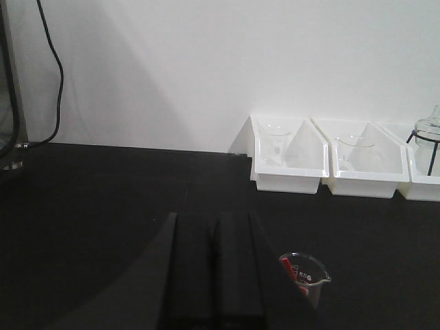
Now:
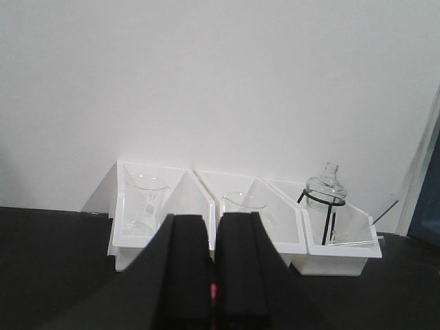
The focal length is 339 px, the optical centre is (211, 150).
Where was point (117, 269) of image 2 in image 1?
[258, 189]
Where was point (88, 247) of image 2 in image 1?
[237, 176]
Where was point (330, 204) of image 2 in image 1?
[436, 142]
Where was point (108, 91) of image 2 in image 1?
[241, 62]
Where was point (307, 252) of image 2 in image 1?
[410, 181]
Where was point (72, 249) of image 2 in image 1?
[227, 177]
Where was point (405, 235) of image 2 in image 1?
out of view
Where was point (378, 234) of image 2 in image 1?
out of view
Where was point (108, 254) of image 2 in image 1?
[251, 179]
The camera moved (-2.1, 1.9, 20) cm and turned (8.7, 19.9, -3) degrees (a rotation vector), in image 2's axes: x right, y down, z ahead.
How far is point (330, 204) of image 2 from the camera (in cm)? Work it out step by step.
Same point in image 1: (436, 142)
Lens distortion: small
Corrected for the turn = (436, 142) rotated by (-8.7, -19.9, 3) degrees = (293, 199)
Disparity in x = 293 - 330 = -37 px
Pixels from centre = 293 - 211 = 82 px
Depth = (focal length × move right - pixels from centre × move ahead) / disparity = (339 × (-2.1) - 82 × 20) / (-37) = (-711.9 - 1640) / (-37) = -2351.9 / (-37) = 63.6 cm
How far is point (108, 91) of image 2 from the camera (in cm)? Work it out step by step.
Same point in image 1: (241, 62)
Lens distortion: small
Corrected for the turn = (241, 62) rotated by (-8.7, -19.9, 3) degrees = (125, 113)
Disparity in y = 113 - 91 = 22 px
Pixels from centre = 113 - 150 = -37 px
Depth = (focal length × move down - pixels from centre × move ahead) / disparity = (339 × 1.9 - (-37) × 20) / 22 = (644.1 - (-740)) / 22 = 1384.1 / 22 = 62.9 cm
